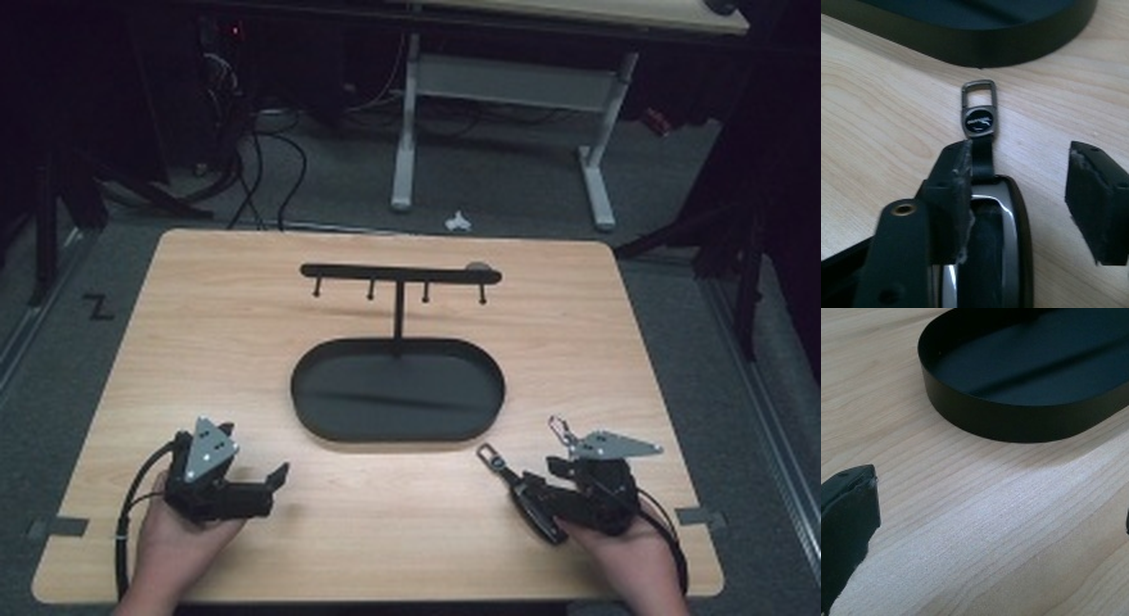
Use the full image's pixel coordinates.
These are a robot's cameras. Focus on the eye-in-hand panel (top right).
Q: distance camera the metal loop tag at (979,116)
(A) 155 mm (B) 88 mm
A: (A)
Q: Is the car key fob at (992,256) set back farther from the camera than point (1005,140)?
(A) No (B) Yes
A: (A)
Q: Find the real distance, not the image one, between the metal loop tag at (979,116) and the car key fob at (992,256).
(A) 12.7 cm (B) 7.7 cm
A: (B)
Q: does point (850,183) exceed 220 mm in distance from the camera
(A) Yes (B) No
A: (B)
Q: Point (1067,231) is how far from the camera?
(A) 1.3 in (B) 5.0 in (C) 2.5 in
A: (B)
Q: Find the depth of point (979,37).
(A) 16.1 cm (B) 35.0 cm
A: (A)
